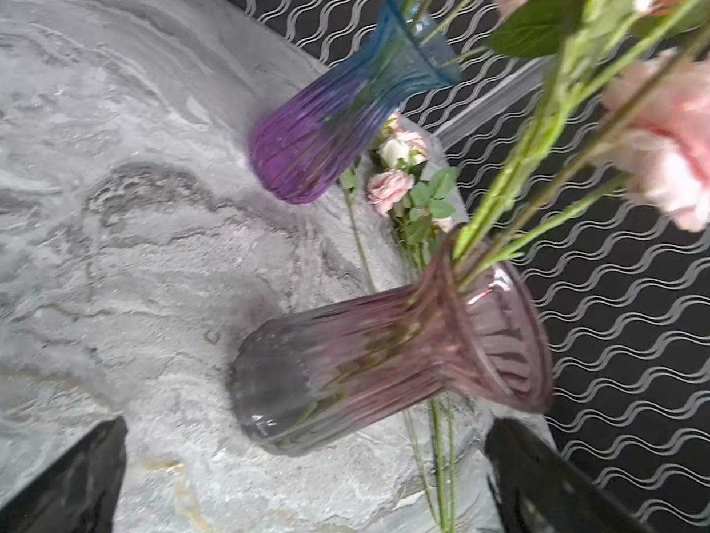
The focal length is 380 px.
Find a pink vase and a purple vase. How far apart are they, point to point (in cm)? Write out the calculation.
Pink vase: pixel (333, 366), depth ≈ 24.8 cm
Purple vase: pixel (318, 132), depth ≈ 39.9 cm
Offset in the image plane ≈ 17.7 cm
Depth offset = 39.9 − 24.8 = 15.1 cm
Total distance = √(offset in the image plane² + depth offset²) = √(17.7² + 15.1²) = 23.3 cm
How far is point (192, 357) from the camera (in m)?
0.302
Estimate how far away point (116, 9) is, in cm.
41.2
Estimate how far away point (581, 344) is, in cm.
67.6
